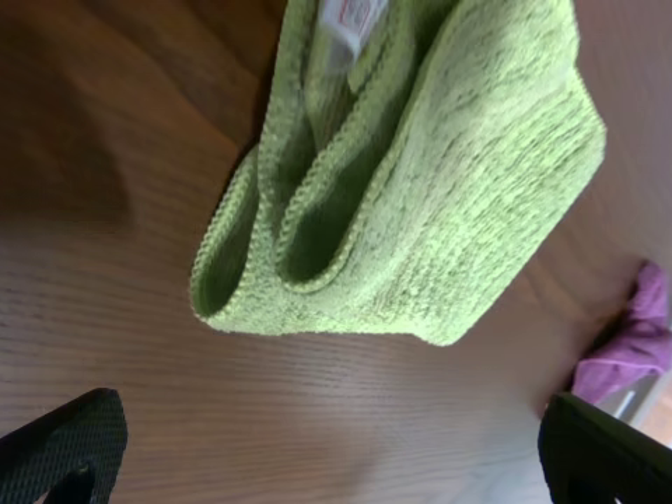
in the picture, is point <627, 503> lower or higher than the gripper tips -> lower
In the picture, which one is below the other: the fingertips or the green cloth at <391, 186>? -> the fingertips
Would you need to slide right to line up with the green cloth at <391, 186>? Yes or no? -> yes
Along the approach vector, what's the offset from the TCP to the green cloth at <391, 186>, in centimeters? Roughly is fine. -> roughly 5 cm
